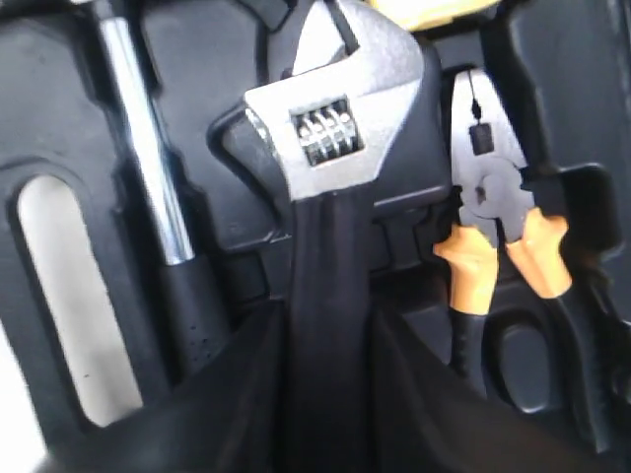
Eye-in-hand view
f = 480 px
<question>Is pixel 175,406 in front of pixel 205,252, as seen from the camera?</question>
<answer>yes</answer>
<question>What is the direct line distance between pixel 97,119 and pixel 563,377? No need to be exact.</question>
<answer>20 cm</answer>
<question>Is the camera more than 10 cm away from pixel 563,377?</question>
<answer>yes</answer>
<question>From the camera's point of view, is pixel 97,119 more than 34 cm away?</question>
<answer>no</answer>
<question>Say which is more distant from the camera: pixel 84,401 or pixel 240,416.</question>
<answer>pixel 84,401</answer>
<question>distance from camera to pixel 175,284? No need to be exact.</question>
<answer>17 cm</answer>
